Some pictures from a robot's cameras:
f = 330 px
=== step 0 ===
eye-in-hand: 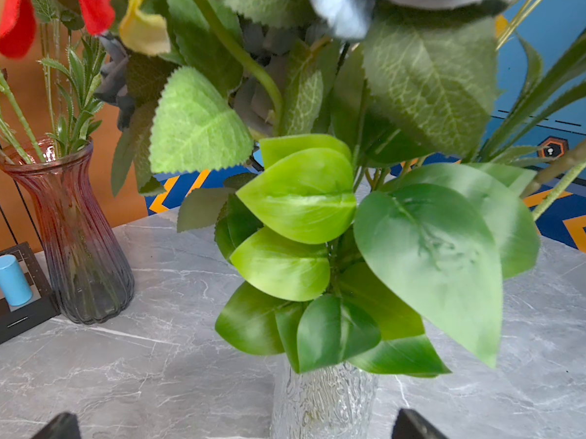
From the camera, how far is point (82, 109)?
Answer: Approx. 29.0 cm.
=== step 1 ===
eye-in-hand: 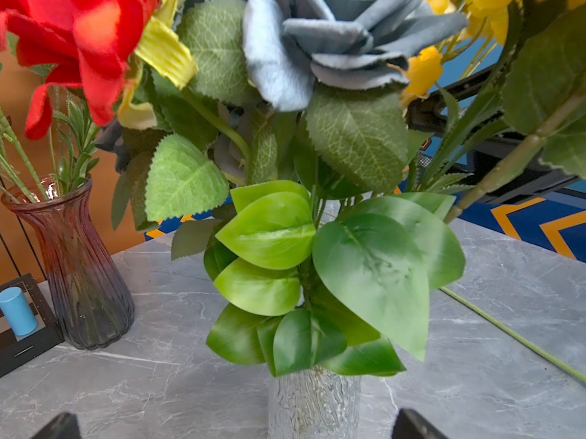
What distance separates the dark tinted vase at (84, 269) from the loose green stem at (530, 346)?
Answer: Approx. 56.4 cm.
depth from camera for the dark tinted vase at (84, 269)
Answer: Approx. 38.1 cm.
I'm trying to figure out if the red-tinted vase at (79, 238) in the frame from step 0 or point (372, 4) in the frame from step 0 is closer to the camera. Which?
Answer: Point (372, 4) in the frame from step 0.
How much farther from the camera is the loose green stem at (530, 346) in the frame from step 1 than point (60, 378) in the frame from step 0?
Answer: 11.9 cm.
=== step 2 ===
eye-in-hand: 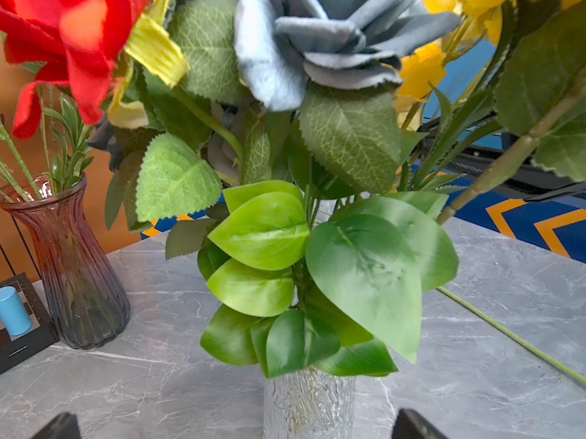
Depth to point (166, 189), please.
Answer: Approx. 12.4 cm.
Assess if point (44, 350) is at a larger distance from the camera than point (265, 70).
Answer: Yep.
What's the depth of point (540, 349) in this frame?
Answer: Approx. 44.8 cm.
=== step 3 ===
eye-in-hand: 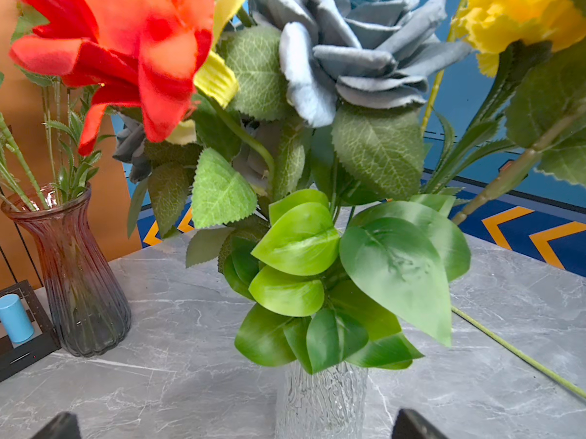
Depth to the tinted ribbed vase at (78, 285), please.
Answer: Approx. 38.0 cm.
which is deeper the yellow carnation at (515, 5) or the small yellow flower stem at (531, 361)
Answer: The small yellow flower stem.
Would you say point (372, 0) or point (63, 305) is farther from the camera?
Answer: Point (63, 305).
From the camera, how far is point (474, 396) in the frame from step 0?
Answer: Approx. 36.8 cm.
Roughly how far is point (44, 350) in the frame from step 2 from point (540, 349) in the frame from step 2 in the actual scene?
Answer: Approx. 64.8 cm.
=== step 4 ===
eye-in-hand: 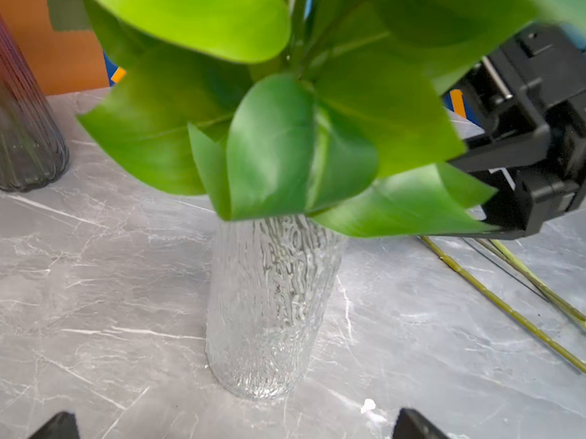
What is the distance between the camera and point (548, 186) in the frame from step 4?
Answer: Approx. 20.7 cm.
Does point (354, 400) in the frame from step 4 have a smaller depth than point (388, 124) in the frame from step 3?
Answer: Nope.
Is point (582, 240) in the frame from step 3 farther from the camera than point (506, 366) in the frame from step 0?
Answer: Yep.
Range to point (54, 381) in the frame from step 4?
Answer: Approx. 21.4 cm.
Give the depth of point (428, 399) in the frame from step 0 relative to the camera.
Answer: Approx. 35.9 cm.
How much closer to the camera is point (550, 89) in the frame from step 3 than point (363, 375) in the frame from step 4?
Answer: 11.5 cm.
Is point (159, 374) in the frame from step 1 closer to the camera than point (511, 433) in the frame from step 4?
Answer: Nope.
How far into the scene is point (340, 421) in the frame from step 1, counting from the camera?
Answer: Approx. 25.8 cm.
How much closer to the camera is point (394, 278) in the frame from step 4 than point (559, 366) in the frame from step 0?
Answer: 6.0 cm.
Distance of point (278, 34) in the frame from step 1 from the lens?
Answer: Approx. 12.4 cm.
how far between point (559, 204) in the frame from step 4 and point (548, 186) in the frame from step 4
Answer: Approx. 2.1 cm.
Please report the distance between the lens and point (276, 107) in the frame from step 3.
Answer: Approx. 13.6 cm.
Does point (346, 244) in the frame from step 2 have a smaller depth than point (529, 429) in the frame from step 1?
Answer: Yep.
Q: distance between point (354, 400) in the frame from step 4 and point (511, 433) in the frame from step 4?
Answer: Approx. 11.7 cm.
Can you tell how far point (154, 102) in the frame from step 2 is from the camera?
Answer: Approx. 14.1 cm.
